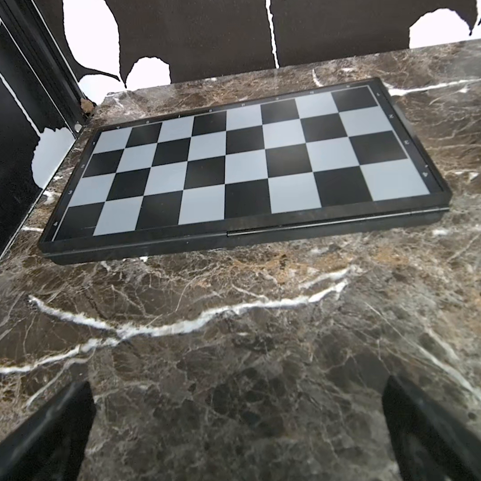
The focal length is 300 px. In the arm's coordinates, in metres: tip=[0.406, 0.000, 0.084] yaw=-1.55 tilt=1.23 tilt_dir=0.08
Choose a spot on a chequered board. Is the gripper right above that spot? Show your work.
Chequered board: at (252, 160)
Going straight down, the gripper lands at: (258, 437)
Gap right in the picture ≈ 0.009 m
Gap up in the picture ≈ 0.161 m
Picture right, in the arm's axes = (cos(yaw), sin(yaw)) = (cos(-1.55), sin(-1.55)) = (0.021, -1.000)
Picture up, in the arm's axes = (-sin(yaw), cos(yaw)) = (1.000, 0.021)
Move = gap right × picture right + gap up × picture up = 0.009 × (0.021, -1.000) + 0.161 × (1.000, 0.021) = (0.161, -0.006) m
Goal = tip + move = (0.406, 0.000) + (0.161, -0.006) = (0.567, -0.006) m
Length of the move = √(0.161² + (-0.006)²) = 0.161 m
Lined up (within 0.02 m)? 0.161 ≥ 0.02, so no
